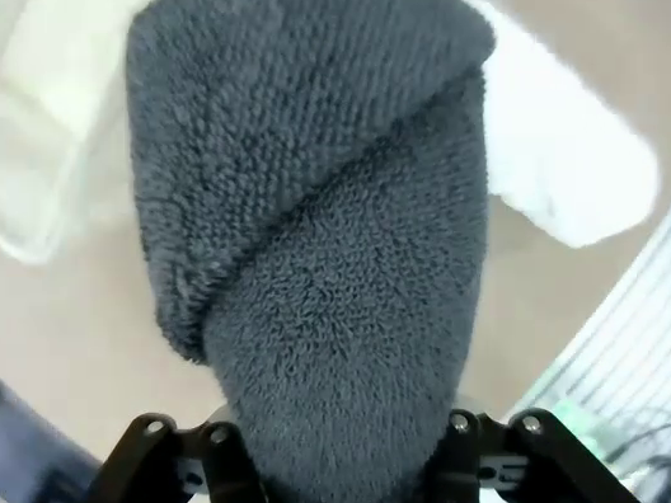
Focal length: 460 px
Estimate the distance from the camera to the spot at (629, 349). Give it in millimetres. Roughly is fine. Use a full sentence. The camera sees the spot at (629, 349) at a depth of 473 millimeters.
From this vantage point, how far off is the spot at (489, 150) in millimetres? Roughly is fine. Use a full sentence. The z-distance from the camera to the spot at (489, 150) is 232 millimeters.
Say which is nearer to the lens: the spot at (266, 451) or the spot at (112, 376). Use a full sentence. Of the spot at (266, 451) and the spot at (112, 376), the shallower in depth is the spot at (266, 451).
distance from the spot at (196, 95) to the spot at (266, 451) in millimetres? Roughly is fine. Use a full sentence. The distance separating the spot at (196, 95) and the spot at (266, 451) is roughly 73 millimeters.
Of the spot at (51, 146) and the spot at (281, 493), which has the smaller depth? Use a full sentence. For the spot at (51, 146) versus the spot at (281, 493), closer to the camera is the spot at (281, 493).
